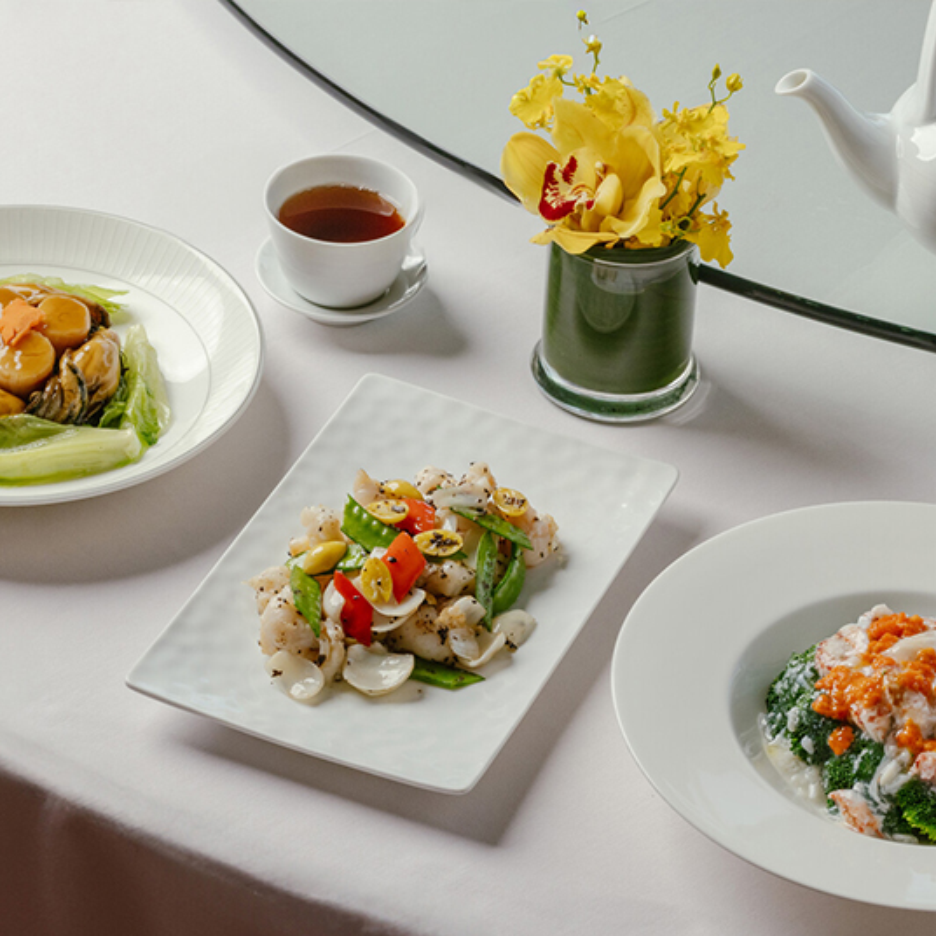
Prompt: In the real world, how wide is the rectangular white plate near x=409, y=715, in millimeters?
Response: 172 mm

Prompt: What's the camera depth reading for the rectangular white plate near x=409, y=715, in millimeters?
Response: 914 mm

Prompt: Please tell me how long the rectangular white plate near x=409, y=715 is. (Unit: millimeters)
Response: 250 mm

